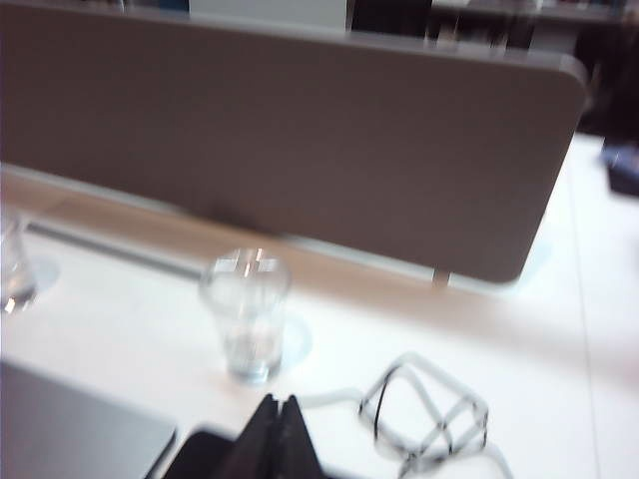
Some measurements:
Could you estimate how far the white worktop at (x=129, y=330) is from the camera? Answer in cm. ~60.1 cm.
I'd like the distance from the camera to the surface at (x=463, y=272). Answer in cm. ~65.6 cm.
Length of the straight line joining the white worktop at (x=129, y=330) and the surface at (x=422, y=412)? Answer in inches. ~15.2 in.
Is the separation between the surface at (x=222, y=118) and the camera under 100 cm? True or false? True.
